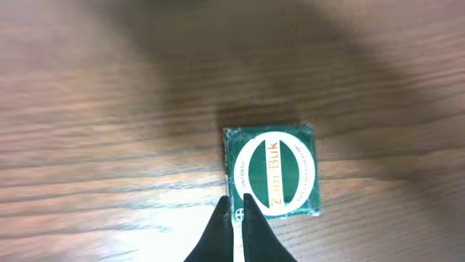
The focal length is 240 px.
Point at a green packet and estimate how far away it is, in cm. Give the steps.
Location: (270, 161)
Opposite edges: (268, 126), (275, 217)
Apparent span = √((275 − 268)² + (217 − 126)²) = 91 px
Actual span ≈ 6.0 cm
Distance = focal length × actual span / apparent span = 240 × 6.0 / 91 = 15.8 cm
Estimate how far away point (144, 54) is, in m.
0.175
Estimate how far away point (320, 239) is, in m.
0.187
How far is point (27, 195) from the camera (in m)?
0.161
